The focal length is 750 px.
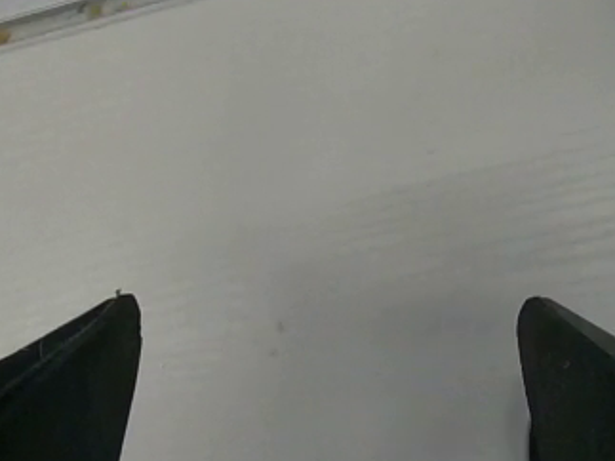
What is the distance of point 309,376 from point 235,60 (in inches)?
4.33

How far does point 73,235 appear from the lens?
0.27 meters

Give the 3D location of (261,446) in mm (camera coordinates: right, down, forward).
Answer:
(-15, 72, 251)

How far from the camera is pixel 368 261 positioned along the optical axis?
9.71 inches

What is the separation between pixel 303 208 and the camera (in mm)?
251

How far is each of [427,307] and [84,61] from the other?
148 millimetres

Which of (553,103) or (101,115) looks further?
(101,115)

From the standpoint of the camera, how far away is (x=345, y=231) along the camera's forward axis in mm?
248

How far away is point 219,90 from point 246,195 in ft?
0.12

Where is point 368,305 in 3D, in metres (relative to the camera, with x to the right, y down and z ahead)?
(0.020, 0.025, 0.246)

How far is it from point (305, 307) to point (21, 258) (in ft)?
0.34

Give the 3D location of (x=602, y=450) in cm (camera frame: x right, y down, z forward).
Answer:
(4.1, 3.1, 10.2)

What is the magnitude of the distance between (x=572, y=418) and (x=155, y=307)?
172 mm

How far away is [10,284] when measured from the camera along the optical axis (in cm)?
27.0

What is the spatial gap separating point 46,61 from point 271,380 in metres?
0.14

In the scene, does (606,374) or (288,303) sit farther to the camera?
(288,303)

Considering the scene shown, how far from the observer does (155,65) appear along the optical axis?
10.36 inches

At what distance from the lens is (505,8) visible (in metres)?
0.24

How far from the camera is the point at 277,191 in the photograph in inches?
9.97

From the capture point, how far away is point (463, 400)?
0.784 feet

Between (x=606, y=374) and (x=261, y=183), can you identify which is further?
(x=261, y=183)

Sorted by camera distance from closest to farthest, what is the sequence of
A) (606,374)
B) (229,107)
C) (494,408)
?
(606,374) → (494,408) → (229,107)

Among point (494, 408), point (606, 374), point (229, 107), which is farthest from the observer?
point (229, 107)
